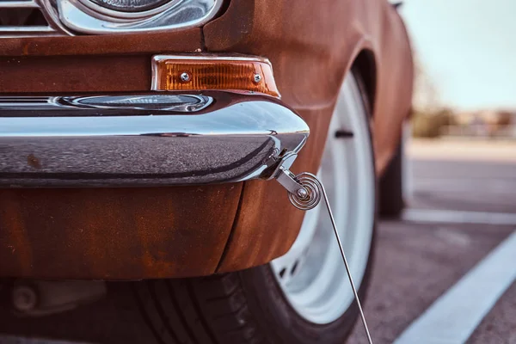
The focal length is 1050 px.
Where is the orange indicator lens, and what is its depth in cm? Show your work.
Position in the image: (214, 75)
Edges: (154, 71), (273, 77)
Apparent size = √((273 - 154)² + (77 - 71)²) = 119 px
True size ≈ 14.6 cm
Distance = focal length · true size / apparent size = 1050 · 14.6 / 119 = 128.8 cm
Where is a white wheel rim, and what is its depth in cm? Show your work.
Position in the image: (352, 215)
Edges: (312, 322), (353, 77)
Apparent size = √((353 - 312)² + (322 - 77)²) = 248 px
True size ≈ 41.6 cm
Distance = focal length · true size / apparent size = 1050 · 41.6 / 248 = 176.1 cm
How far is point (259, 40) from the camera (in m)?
1.302
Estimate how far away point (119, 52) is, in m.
1.275
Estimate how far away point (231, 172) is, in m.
1.239
